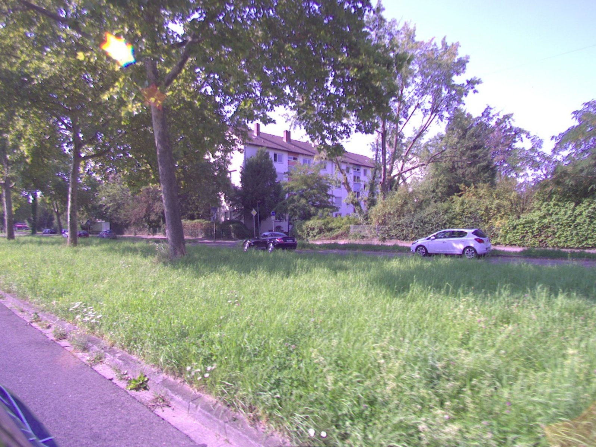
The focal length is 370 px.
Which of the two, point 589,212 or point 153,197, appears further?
point 153,197

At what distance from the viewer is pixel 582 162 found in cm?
1806

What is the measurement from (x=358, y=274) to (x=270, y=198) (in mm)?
40274

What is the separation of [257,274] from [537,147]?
64.0ft

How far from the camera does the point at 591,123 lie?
57.2ft

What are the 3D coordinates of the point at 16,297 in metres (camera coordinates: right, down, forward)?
(-5.70, 1.46, 7.75)

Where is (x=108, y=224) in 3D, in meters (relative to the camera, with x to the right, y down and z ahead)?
(-35.73, 0.13, 71.47)

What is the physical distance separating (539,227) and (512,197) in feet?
7.88

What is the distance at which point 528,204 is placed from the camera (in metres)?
22.4

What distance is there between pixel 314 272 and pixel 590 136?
18421 millimetres

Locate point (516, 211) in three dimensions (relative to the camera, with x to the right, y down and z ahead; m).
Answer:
(13.65, -0.75, 22.77)

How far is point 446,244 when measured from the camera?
1842 cm

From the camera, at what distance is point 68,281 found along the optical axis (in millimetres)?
7944

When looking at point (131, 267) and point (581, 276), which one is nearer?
point (581, 276)

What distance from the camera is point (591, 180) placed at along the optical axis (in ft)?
67.4

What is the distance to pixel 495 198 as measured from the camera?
23786 millimetres

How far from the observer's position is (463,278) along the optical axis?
6.49 metres

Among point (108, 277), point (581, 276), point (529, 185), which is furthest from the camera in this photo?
point (529, 185)

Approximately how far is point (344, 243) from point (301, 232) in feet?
32.3

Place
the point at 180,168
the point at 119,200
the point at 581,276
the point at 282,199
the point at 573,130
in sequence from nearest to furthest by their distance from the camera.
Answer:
the point at 581,276 < the point at 573,130 < the point at 180,168 < the point at 282,199 < the point at 119,200

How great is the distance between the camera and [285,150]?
181 feet

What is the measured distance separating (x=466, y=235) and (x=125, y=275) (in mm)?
15083

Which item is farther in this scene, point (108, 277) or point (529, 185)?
point (529, 185)
